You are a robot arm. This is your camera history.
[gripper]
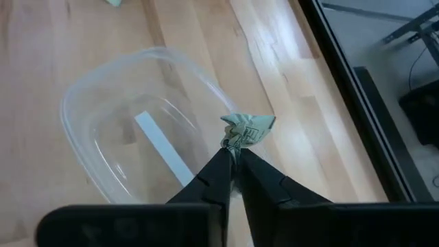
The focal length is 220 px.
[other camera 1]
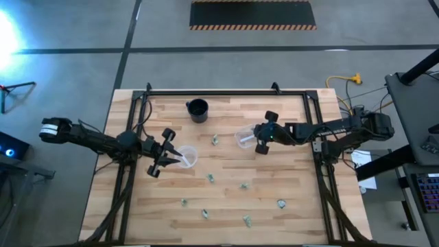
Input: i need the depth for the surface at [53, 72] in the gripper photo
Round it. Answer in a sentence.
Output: The surface at [53, 72] in the gripper photo sits about 6 inches away.
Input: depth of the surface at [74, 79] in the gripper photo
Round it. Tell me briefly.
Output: Looks like 7 inches.
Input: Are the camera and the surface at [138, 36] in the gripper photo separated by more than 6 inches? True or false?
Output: True
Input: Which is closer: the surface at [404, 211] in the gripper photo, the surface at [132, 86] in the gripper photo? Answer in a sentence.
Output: That's the surface at [404, 211] in the gripper photo.
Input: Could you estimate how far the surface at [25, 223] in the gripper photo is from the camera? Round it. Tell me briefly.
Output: Roughly 5 inches.
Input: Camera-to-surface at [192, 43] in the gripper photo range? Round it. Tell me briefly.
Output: Looks like 9 inches.
